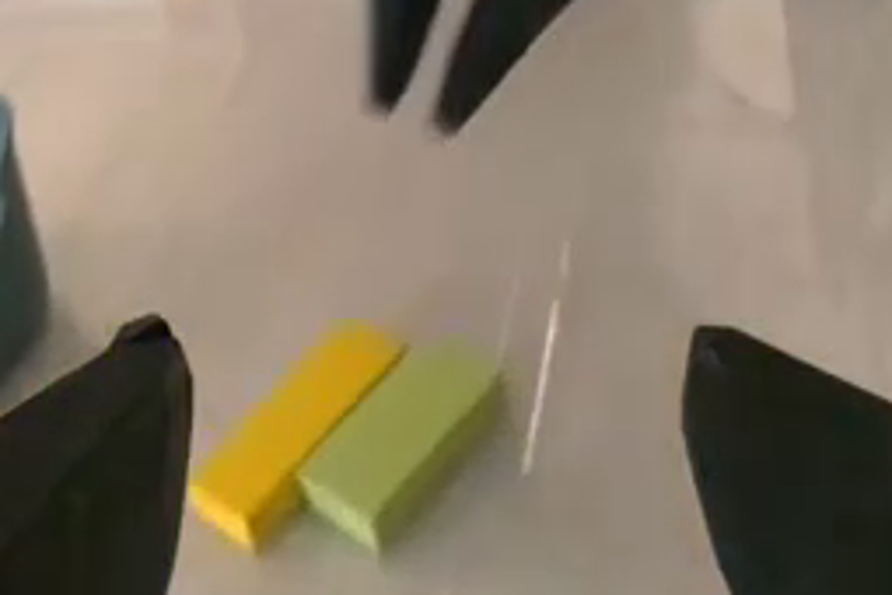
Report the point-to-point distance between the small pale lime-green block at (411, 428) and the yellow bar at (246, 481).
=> 1.9 inches.
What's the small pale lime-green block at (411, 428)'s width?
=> 1.2 inches.
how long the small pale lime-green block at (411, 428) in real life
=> 2.6 inches.
